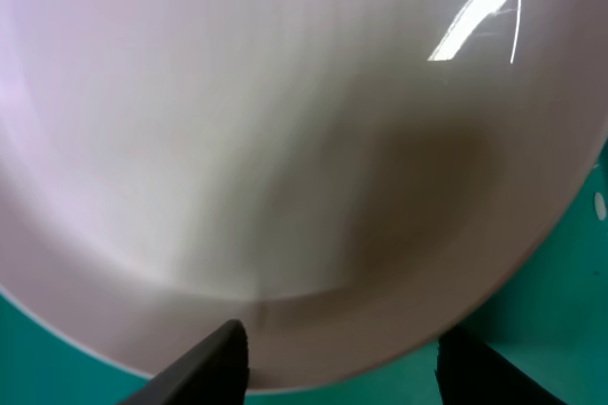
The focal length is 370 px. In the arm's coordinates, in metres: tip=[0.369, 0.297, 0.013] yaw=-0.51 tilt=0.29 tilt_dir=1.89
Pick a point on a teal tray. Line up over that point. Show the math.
Teal tray: pixel (595, 319)
Spot straight below the gripper: (341, 341)
Error right in the picture ≈ 0.062 m
Error up in the picture ≈ 0.005 m
Picture right, in the arm's axes = (cos(yaw), sin(yaw)) = (cos(-0.51), sin(-0.51)) = (0.873, -0.488)
Picture up, in the arm's axes = (-sin(yaw), cos(yaw)) = (0.488, 0.873)
Move = error right × picture right + error up × picture up = 0.062 × (0.873, -0.488) + 0.005 × (0.488, 0.873) = (0.057, -0.026) m
Target = tip + move = (0.369, 0.297) + (0.057, -0.026) = (0.426, 0.271) m
Length of the move = √(0.057² + (-0.026)²) = 0.063 m
Lined up to begin with (within 0.02 m)? 0.063 ≥ 0.02, so no
